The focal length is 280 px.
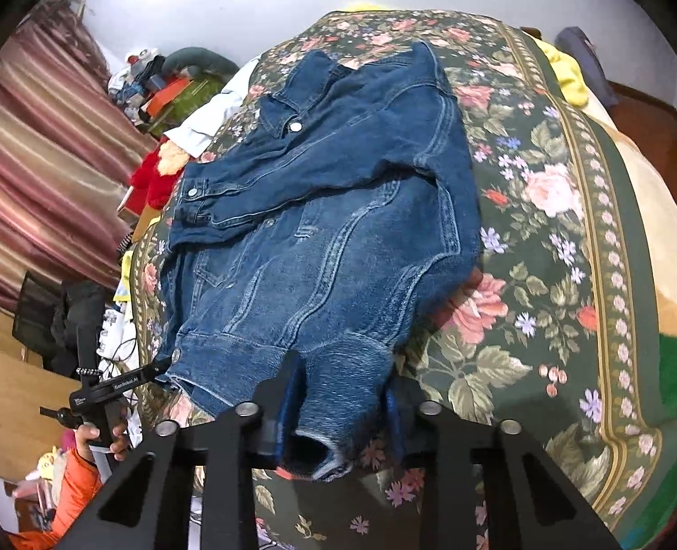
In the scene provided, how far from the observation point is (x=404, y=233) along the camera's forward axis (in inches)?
7.14

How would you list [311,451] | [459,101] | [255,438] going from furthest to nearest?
[459,101], [311,451], [255,438]

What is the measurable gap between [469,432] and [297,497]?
10.8 cm

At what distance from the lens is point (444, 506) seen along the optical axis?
4.0 centimetres

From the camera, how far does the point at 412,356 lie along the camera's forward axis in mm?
131

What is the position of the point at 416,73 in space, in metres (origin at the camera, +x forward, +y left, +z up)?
(0.253, -0.093, 0.239)

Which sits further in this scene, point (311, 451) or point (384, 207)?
point (384, 207)

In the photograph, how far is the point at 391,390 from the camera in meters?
0.090

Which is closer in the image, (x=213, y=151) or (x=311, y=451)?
(x=311, y=451)

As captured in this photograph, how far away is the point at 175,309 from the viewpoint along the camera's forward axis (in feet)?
1.239

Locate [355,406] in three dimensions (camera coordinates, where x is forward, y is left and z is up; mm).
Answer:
(88, -6, -46)

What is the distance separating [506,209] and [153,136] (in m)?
2.063

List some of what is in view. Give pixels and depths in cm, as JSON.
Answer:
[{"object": "bedspread", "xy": [557, 251], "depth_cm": 15.5}, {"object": "sleeve cuff", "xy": [329, 443], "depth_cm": 7.9}, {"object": "jacket", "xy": [334, 216], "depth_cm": 25.8}]

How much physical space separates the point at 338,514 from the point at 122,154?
2099 millimetres

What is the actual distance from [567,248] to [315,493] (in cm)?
23.2

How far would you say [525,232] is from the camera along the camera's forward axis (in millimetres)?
174

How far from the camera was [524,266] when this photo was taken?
15.5 cm

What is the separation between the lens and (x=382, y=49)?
347 mm
